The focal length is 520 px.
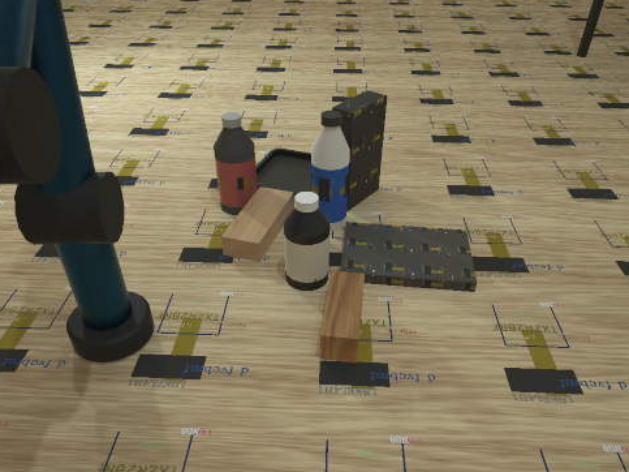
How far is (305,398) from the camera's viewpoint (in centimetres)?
56.1

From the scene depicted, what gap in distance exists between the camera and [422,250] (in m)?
0.76

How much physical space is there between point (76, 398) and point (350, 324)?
12.40 inches

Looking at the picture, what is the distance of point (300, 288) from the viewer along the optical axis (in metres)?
0.71

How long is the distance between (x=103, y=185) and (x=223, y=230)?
0.32m

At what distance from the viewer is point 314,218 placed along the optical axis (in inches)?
25.93

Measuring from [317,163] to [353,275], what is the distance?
0.19m

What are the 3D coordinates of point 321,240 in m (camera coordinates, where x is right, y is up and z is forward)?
(0.008, -0.006, 0.667)

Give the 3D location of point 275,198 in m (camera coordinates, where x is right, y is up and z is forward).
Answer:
(-0.063, 0.059, 0.843)

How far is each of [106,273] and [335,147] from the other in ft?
1.18

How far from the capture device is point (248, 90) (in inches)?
52.77

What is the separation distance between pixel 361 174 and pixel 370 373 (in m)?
0.38

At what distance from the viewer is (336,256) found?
77.3cm

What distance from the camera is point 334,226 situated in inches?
32.43

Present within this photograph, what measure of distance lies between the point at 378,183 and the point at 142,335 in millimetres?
494

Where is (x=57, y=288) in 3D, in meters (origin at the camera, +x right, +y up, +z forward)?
(-0.351, -0.072, 0.709)

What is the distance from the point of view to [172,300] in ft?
2.27

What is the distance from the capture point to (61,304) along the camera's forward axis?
0.68 meters
